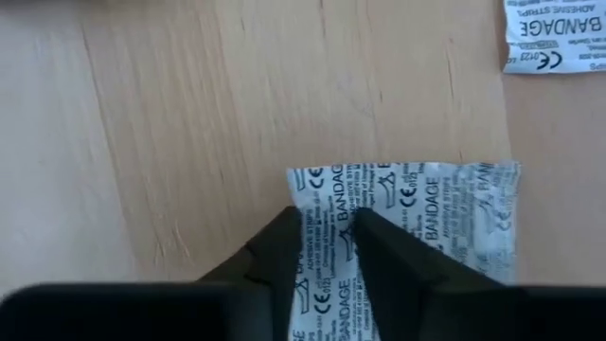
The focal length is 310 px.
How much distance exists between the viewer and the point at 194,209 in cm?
10.0

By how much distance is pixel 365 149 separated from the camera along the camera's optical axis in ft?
0.327

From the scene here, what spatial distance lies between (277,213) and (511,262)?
0.081 m

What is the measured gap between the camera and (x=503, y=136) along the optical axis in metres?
0.101

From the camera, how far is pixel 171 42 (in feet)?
0.311

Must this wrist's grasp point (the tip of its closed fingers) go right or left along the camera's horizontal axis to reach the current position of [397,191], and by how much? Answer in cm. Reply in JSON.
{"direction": "right", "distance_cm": 2.1}

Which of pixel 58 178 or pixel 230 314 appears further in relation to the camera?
pixel 58 178

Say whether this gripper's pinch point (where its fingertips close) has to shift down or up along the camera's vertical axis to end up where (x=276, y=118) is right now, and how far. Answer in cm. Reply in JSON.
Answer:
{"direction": "up", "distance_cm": 3.4}

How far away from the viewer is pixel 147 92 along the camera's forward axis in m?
0.096

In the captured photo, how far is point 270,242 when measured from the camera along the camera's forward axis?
75mm

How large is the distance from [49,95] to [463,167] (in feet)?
0.439

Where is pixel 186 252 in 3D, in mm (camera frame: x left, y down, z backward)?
(38, 27, -101)

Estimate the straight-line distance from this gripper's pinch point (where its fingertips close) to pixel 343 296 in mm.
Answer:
25

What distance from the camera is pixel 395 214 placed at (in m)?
0.101

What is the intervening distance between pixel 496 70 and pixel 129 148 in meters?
0.121

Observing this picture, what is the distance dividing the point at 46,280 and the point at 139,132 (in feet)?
0.191

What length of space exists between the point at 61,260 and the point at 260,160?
0.240 ft

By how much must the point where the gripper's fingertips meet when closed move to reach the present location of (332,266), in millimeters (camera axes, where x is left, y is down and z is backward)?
(1, 13, 11)

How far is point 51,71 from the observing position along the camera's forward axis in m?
0.094

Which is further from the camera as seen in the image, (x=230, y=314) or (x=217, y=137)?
(x=217, y=137)

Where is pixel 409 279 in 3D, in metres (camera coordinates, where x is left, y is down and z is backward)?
(-0.023, 0.024, -0.066)

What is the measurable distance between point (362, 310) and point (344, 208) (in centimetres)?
3.5

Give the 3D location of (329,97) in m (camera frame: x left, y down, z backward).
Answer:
(-0.009, -0.023, -0.098)

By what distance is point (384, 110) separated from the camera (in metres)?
0.099

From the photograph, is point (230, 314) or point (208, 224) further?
point (208, 224)
